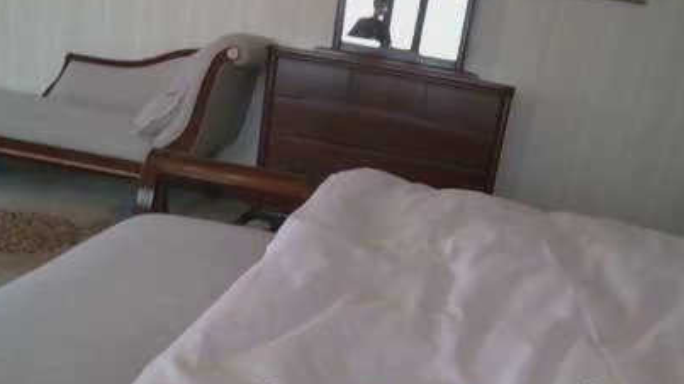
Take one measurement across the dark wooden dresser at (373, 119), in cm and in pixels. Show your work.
True span ≈ 112.3 cm
Opposite edges: (263, 107), (502, 135)
Span in the image = √((502 − 263)² + (135 − 107)²) = 241 px
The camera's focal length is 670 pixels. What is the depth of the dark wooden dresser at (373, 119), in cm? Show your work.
Distance from the camera = focal length × true span / span in the image = 670 × 112.3 / 241 = 312.2 cm
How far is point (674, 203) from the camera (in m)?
3.592
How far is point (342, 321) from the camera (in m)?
0.776
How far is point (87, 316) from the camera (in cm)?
109.3
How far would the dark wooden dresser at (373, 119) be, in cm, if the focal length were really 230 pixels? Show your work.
Distance from the camera = focal length × true span / span in the image = 230 × 112.3 / 241 = 107.2 cm
